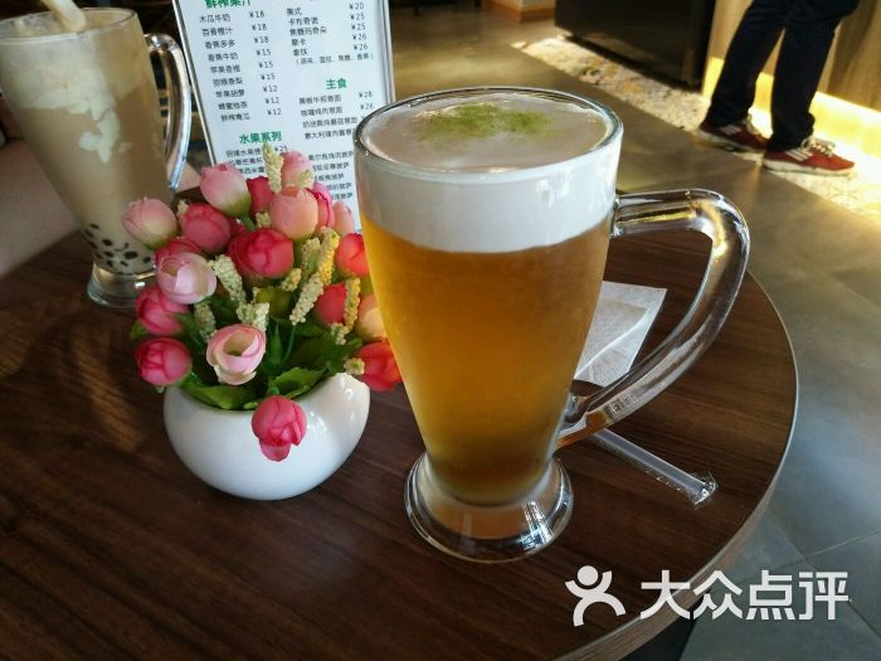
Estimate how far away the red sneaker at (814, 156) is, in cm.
239.4
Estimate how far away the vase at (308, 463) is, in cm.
33.7
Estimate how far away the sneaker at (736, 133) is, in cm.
264.5
